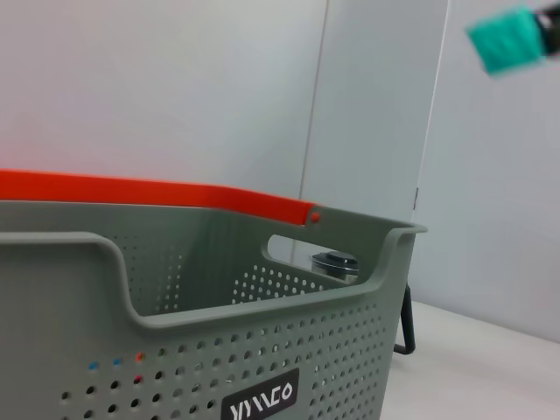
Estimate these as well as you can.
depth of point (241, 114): 0.593 metres.
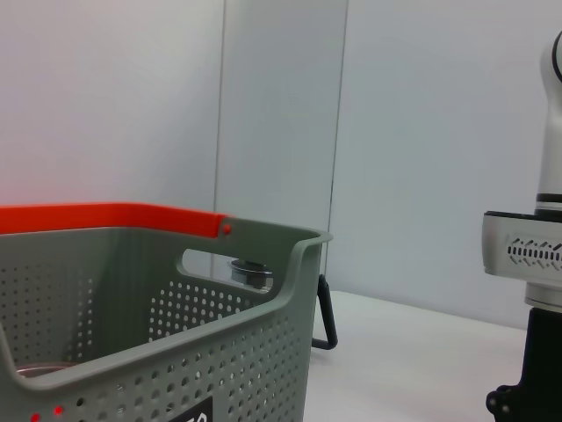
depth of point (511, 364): 0.698 metres.
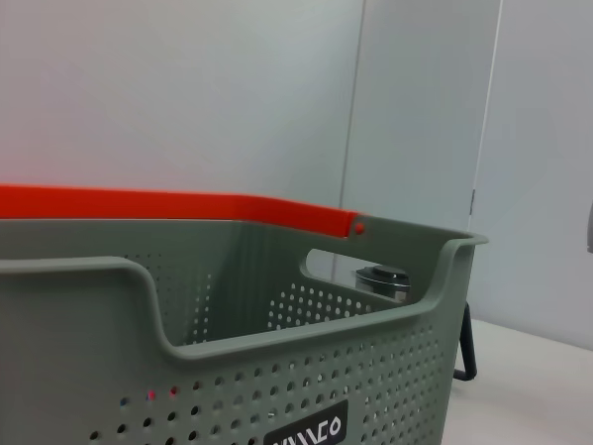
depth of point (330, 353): 0.287 metres.
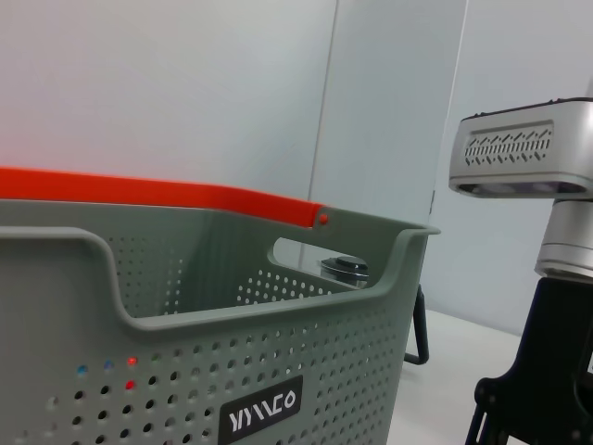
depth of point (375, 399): 0.375 metres.
